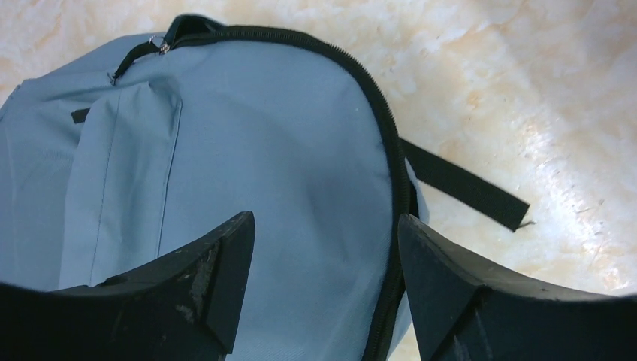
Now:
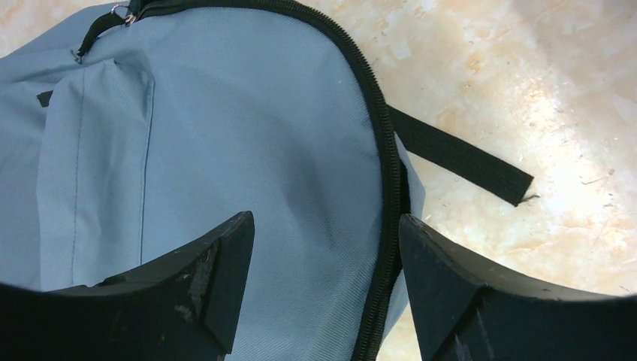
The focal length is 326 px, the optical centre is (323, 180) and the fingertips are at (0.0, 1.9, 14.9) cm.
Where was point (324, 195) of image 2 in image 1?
[338, 210]
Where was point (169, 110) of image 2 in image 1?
[194, 129]
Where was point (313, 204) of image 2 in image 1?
[327, 219]
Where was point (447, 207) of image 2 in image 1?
[449, 232]
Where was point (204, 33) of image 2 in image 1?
[234, 63]
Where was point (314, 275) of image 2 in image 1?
[327, 285]
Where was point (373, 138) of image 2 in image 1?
[385, 160]
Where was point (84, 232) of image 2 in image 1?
[106, 240]
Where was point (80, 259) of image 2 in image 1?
[100, 266]
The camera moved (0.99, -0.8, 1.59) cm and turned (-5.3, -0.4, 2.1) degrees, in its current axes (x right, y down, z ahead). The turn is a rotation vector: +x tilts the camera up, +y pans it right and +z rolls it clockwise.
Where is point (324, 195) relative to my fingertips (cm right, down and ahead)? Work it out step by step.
Match in image 1: (338, 210)
Lens distortion: small
Corrected for the turn = (338, 210) rotated by (5.3, 0.4, -2.1) degrees = (341, 179)
Disparity in x = 341 - 324 = 17 px
Pixels from centre = 341 - 323 = 18 px
Depth = (focal length * move right - pixels from centre * move ahead) / disparity = (326 * 0.99 - 18 * 1.59) / 17 = (322.74 - 28.62) / 17 = 294.12 / 17 = 17.3 cm
Right of the camera = (x - centre x) * depth / focal length = (324 - 323) * 17.3 / 326 = 0.1 cm
Down from the camera = (y - centre y) * depth / focal length = (195 - 180) * 17.3 / 326 = 0.8 cm
From the fingertips = (right, down, depth) - fingertips = (0.1, 0.8, 17.3) - (0.0, 1.9, 14.9) = (0.1, -1.1, 2.4) cm
Would closing now pinch that exact spot? no
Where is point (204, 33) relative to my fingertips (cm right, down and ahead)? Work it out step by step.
Match in image 1: (234, 63)
Lens distortion: small
Corrected for the turn = (234, 63) rotated by (5.3, 0.4, -2.1) degrees = (228, 31)
Disparity in x = 228 - 204 = 24 px
Pixels from centre = 228 - 323 = -95 px
Depth = (focal length * move right - pixels from centre * move ahead) / disparity = (326 * 0.99 - (-95) * 1.59) / 24 = (322.74 - (-151.05)) / 24 = 473.79 / 24 = 19.7 cm
Right of the camera = (x - centre x) * depth / focal length = (204 - 323) * 19.7 / 326 = -7.2 cm
Down from the camera = (y - centre y) * depth / focal length = (33 - 180) * 19.7 / 326 = -8.9 cm
From the fingertips = (right, down, depth) - fingertips = (-7.2, -8.9, 19.7) - (0.0, 1.9, 14.9) = (-7.2, -10.8, 4.8) cm
Would closing now pinch that exact spot? no
